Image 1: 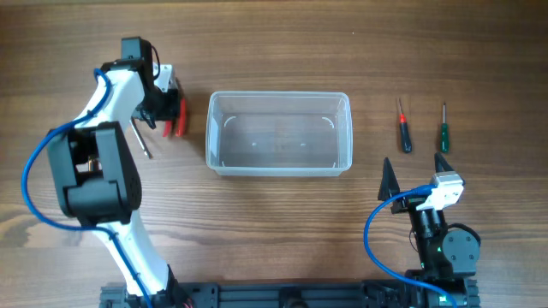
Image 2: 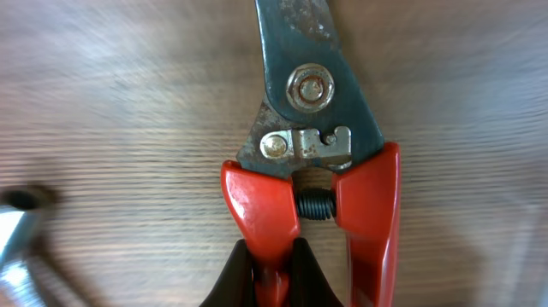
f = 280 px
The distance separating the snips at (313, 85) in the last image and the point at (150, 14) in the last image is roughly 5.7 cm.
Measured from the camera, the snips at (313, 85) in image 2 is 7.9 cm away.
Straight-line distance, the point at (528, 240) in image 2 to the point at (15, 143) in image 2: 20.6 cm.
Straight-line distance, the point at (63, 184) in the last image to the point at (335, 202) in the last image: 10.0 cm.
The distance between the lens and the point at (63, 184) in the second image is 10.3 cm.
